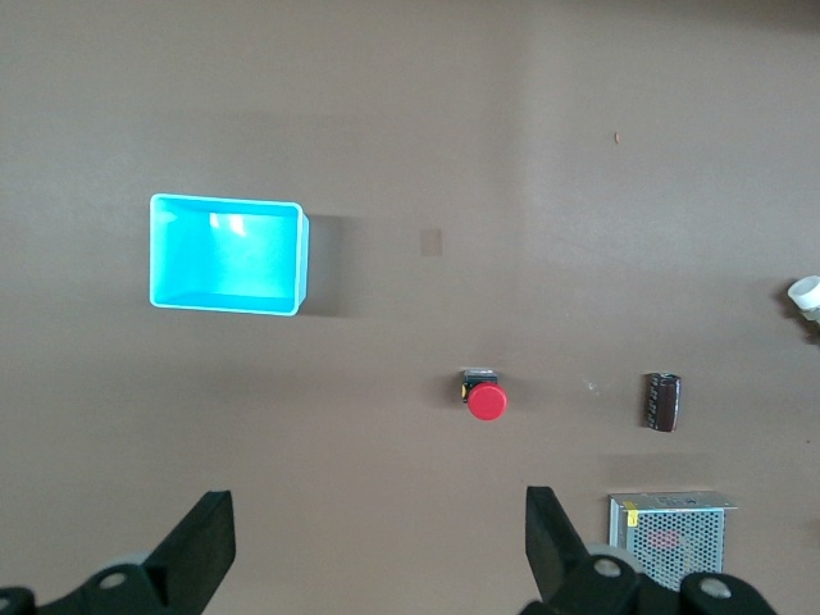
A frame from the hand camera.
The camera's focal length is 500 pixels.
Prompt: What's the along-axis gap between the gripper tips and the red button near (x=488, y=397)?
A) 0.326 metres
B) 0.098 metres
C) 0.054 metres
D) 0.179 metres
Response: A

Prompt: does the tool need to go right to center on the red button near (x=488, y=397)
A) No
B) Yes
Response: B

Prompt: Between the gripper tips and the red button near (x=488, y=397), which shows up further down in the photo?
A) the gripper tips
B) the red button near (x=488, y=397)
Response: A

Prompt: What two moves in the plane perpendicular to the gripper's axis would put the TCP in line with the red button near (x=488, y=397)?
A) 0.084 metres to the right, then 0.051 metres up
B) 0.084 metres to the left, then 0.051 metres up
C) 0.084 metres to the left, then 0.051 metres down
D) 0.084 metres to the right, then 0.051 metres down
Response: D

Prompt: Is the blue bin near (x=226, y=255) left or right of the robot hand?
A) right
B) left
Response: B

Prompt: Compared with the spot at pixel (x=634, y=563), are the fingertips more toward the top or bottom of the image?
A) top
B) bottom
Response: A

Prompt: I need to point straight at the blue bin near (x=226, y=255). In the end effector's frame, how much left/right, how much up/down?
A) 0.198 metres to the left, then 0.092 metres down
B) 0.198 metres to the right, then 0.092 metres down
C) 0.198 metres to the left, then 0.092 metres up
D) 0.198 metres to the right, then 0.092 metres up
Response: C

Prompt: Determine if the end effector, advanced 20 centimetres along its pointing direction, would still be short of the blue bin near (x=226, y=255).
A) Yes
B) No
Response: A

